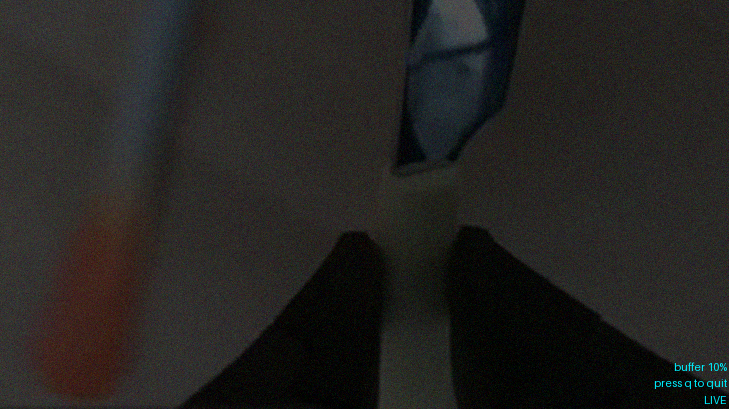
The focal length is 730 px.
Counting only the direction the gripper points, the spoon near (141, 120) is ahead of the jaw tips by 27 millimetres.
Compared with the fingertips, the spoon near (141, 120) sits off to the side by 45 millimetres to the left.
